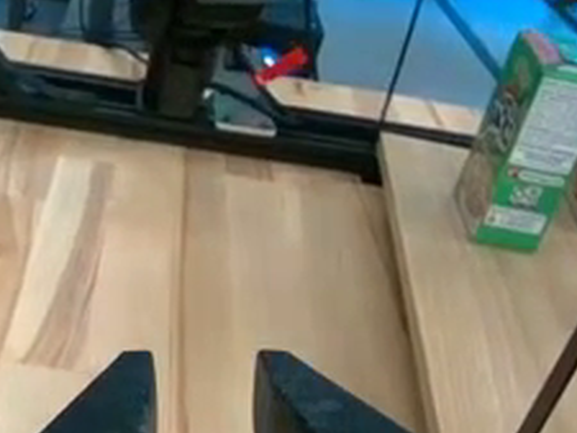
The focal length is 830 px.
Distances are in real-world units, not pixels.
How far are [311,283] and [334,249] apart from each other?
5.0 cm

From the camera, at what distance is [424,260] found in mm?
545

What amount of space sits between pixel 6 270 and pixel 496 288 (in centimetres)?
29.8

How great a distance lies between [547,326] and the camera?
51.3cm

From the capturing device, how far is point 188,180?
2.118 ft

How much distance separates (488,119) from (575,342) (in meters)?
0.345

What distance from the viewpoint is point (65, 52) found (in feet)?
2.528

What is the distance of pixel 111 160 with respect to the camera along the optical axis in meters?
0.645

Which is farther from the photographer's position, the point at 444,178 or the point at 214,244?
the point at 444,178

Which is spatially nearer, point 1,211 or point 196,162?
point 1,211

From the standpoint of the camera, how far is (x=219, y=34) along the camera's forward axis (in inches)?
25.84

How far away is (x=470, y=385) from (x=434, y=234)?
0.145m

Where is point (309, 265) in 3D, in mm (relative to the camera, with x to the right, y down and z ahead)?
(12, 34, 587)

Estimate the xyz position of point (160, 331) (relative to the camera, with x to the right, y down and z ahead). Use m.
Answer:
(-0.076, 0.068, 0.487)

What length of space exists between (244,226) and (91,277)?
0.445 feet

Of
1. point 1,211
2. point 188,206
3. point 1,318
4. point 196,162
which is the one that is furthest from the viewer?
point 196,162

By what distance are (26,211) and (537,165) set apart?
0.335 metres

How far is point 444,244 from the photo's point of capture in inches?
22.29

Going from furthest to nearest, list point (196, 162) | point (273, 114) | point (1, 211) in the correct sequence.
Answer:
point (273, 114), point (196, 162), point (1, 211)

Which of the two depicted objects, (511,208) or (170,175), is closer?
(511,208)

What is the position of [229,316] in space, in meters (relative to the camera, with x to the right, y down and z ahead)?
(-0.038, 0.061, 0.517)

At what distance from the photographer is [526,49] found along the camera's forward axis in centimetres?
56.8

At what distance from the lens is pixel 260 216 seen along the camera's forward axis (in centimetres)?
62.6
